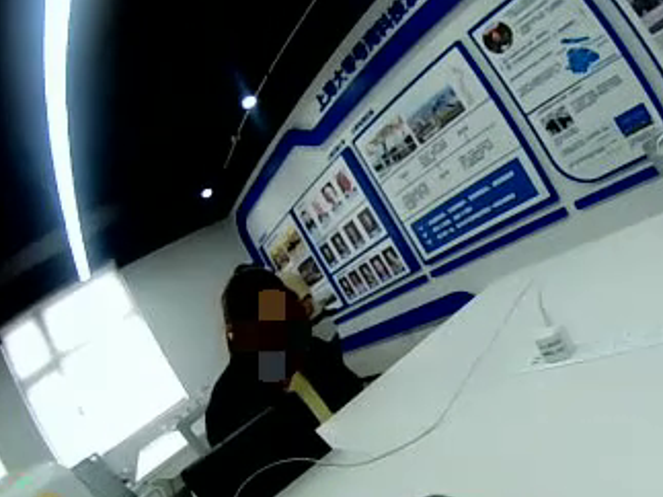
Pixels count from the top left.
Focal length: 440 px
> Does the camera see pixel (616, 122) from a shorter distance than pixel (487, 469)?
no
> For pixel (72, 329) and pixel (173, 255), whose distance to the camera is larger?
pixel (173, 255)
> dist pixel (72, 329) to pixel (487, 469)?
around 4.88 meters
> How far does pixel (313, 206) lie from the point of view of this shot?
around 3.82 meters
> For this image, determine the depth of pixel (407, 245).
around 3.13 meters
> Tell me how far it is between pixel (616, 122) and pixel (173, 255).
around 4.58 meters
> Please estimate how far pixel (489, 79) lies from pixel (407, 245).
around 1.39 meters
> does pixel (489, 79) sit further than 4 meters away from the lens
no
